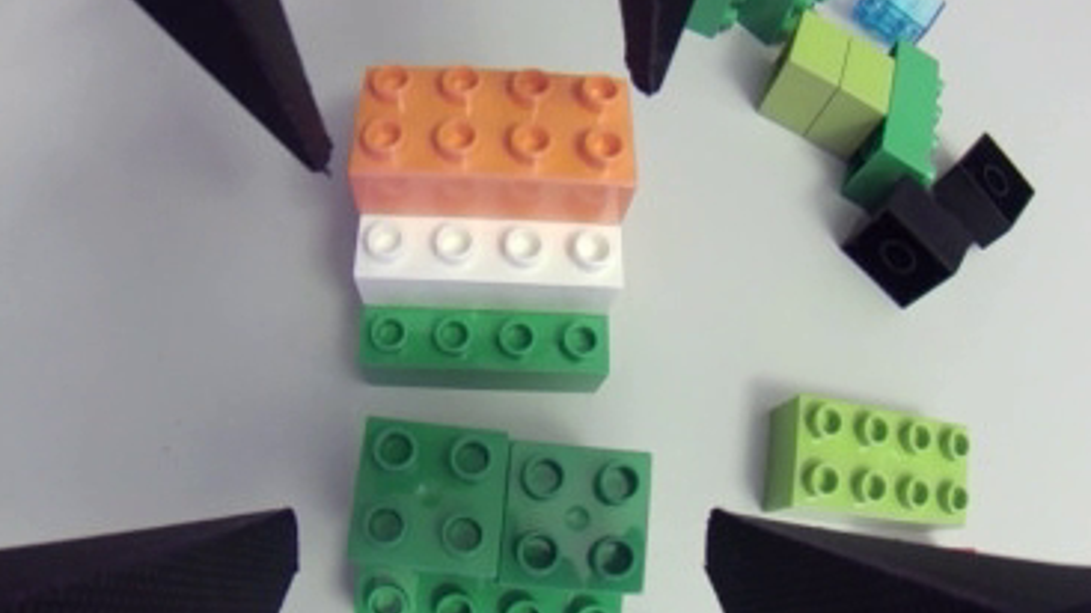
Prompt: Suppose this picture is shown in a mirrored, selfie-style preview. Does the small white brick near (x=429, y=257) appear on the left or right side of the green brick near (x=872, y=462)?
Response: right

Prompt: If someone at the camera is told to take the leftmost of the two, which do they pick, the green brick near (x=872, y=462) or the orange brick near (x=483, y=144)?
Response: the orange brick

